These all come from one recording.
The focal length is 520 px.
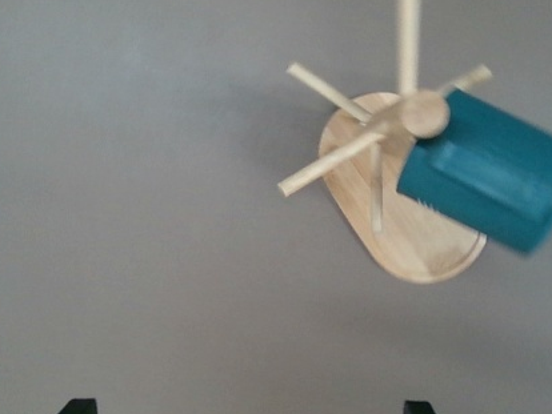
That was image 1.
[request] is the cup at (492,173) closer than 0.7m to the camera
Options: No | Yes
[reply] Yes
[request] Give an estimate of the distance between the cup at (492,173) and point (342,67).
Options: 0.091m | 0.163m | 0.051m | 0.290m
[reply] 0.290m
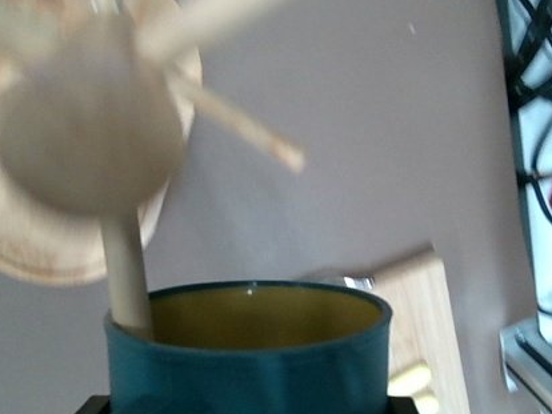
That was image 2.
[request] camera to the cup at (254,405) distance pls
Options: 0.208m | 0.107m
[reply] 0.107m
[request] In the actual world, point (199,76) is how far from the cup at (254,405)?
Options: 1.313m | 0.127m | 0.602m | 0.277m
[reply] 0.277m
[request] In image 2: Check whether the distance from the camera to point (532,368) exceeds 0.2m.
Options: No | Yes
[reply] Yes
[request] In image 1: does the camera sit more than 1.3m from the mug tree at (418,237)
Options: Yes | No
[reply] No
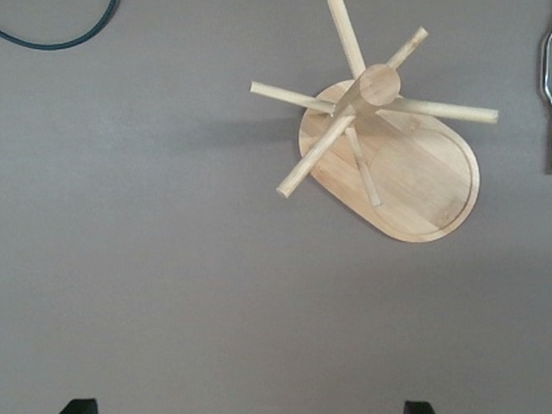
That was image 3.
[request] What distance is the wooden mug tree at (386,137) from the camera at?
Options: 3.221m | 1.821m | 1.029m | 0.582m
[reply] 0.582m
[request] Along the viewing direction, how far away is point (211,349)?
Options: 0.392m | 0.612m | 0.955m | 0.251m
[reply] 0.612m
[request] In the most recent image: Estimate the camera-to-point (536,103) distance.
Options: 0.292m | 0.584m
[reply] 0.584m
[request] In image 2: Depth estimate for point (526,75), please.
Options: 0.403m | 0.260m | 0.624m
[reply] 0.403m
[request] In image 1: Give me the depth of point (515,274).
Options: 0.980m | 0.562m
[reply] 0.562m
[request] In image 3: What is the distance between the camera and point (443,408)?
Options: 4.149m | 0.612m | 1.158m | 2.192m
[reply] 0.612m
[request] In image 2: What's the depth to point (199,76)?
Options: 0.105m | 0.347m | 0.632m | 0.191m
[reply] 0.347m
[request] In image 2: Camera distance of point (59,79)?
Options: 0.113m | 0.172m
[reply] 0.113m
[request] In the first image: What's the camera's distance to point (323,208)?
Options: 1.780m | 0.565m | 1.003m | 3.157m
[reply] 0.565m
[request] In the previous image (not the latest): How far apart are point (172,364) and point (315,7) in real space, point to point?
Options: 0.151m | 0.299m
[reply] 0.299m
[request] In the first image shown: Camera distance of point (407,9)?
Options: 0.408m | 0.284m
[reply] 0.284m
